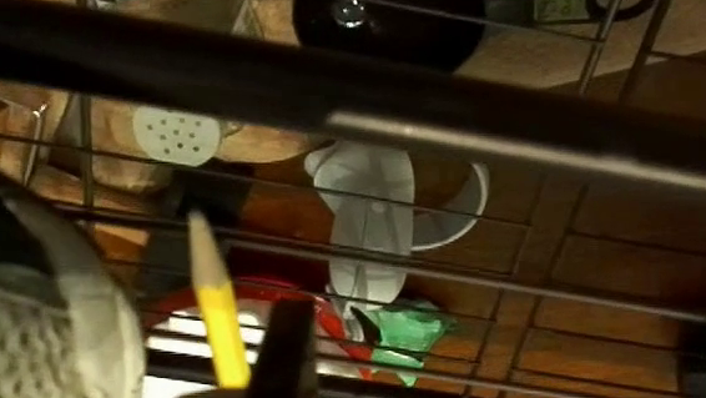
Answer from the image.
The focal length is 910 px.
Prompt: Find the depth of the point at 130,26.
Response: The depth of the point at 130,26 is 151 mm.

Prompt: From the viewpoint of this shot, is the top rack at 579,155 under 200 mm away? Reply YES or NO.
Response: YES

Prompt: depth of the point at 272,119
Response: The estimated depth of the point at 272,119 from the camera is 154 mm.

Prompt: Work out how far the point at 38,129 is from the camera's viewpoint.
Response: From the viewpoint of this photo, the point at 38,129 is 528 mm away.

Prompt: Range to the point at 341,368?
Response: Measured from the camera, the point at 341,368 is 565 mm away.

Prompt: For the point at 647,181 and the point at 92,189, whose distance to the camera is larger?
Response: Between the point at 647,181 and the point at 92,189, the greater distance from the camera belongs to the point at 92,189.

